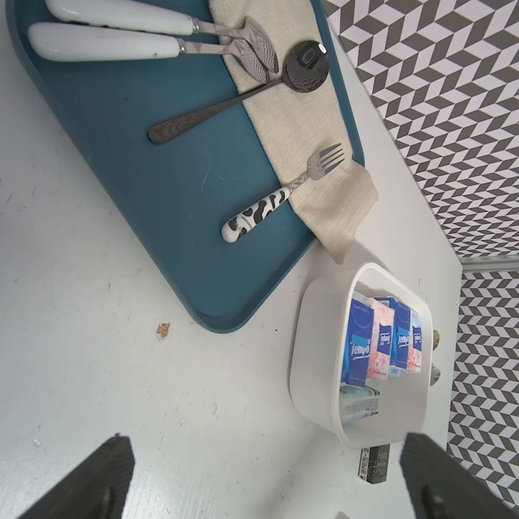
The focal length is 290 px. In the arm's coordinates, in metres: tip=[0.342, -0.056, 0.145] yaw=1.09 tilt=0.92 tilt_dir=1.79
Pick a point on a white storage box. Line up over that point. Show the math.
White storage box: pixel (313, 359)
Where the gripper would land: (106, 368)
Gap right in the image ~ 0.173 m
Gap up in the image ~ -0.014 m, after correcting for the viewing angle (in raw pixels, the point is above the landing spot)
Image right, in the arm's axes = (cos(yaw), sin(yaw)) = (cos(1.09), sin(1.09)) = (0.462, 0.887)
Image up, in the arm's axes = (-sin(yaw), cos(yaw)) = (-0.887, 0.462)
Move = gap right * image right + gap up * image up = 0.173 * (0.462, 0.887) + (-0.014) * (-0.887, 0.462) = (0.092, 0.147) m
Target = tip + move = (0.342, -0.056) + (0.092, 0.147) = (0.434, 0.091) m
Distance to move = sqrt(0.092**2 + 0.147**2) = 0.173 m
Lined up already (within 0.02 m)? 0.173 >= 0.02, so no
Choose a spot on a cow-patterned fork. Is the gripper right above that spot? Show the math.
Cow-patterned fork: pixel (325, 161)
Where the gripper would land: (106, 368)
Gap right in the image ~ 0.212 m
Gap up in the image ~ 0.182 m
Image right, in the arm's axes = (cos(yaw), sin(yaw)) = (cos(1.09), sin(1.09)) = (0.462, 0.887)
Image up, in the arm's axes = (-sin(yaw), cos(yaw)) = (-0.887, 0.462)
Move = gap right * image right + gap up * image up = 0.212 * (0.462, 0.887) + 0.182 * (-0.887, 0.462) = (-0.063, 0.272) m
Target = tip + move = (0.342, -0.056) + (-0.063, 0.272) = (0.279, 0.216) m
Distance to move = sqrt((-0.063)**2 + 0.272**2) = 0.279 m
Lined up (within 0.02 m)? 0.279 >= 0.02, so no
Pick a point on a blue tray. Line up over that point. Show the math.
Blue tray: pixel (178, 186)
Where the gripper would land: (106, 368)
Gap right in the image ~ 0.044 m
Gap up in the image ~ 0.119 m
Image right, in the arm's axes = (cos(yaw), sin(yaw)) = (cos(1.09), sin(1.09)) = (0.462, 0.887)
Image up, in the arm's axes = (-sin(yaw), cos(yaw)) = (-0.887, 0.462)
Move = gap right * image right + gap up * image up = 0.044 * (0.462, 0.887) + 0.119 * (-0.887, 0.462) = (-0.085, 0.094) m
Target = tip + move = (0.342, -0.056) + (-0.085, 0.094) = (0.257, 0.038) m
Distance to move = sqrt((-0.085)**2 + 0.094**2) = 0.127 m
Lined up already (within 0.02 m)? 0.127 >= 0.02, so no
